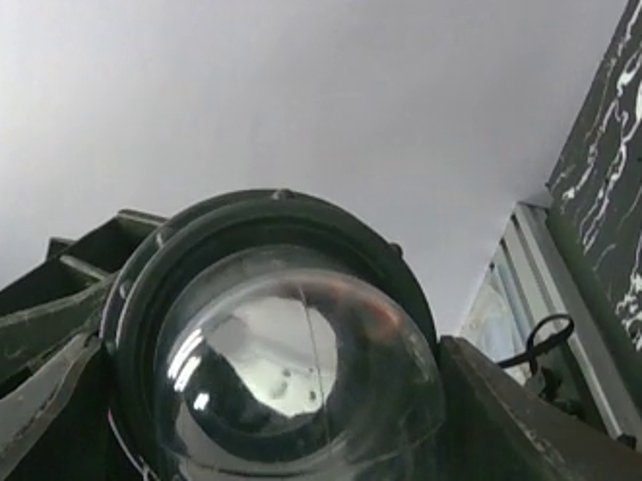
Prompt: Which sits closer to the camera, the surface at (596, 247) or the surface at (437, 127), in this frame?
Response: the surface at (596, 247)

Prompt: Can you tell how far the surface at (536, 427) is from the camera?
Response: 3.7 inches

Prompt: Compute the depth of the surface at (594, 280) in camera coordinates.
Response: 22.4 inches

Prompt: Work out how far the surface at (596, 247) is from the surface at (125, 330).
Response: 20.1 inches

Prompt: How far is the surface at (396, 45) from where the picture was taken?
Response: 27.4 inches

Prompt: Could you estimate how far the surface at (125, 330) is from the camera?
Response: 5.1 inches

